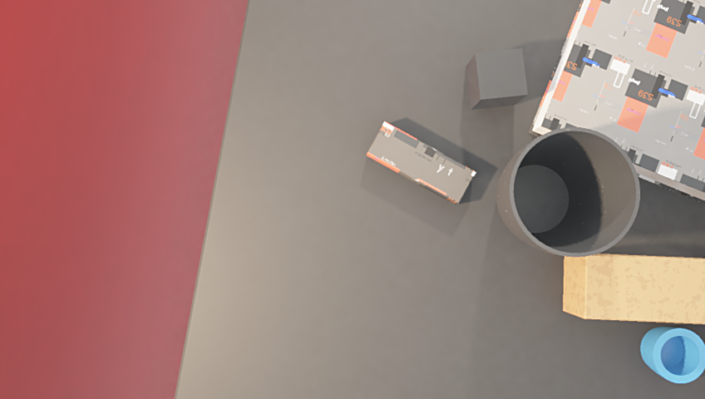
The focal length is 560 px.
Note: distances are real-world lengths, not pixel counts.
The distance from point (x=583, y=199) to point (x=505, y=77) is 9.4 centimeters.
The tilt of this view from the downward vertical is 3°.
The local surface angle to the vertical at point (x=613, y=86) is 90°.
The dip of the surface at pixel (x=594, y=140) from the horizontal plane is 88°.
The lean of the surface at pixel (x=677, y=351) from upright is 90°.
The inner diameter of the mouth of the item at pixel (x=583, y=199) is 6.8 centimeters.
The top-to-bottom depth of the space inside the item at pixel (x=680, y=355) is 1.5 centimeters.
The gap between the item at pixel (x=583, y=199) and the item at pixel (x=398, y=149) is 1.6 centimeters.
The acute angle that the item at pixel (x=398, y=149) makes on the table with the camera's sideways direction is 29°.
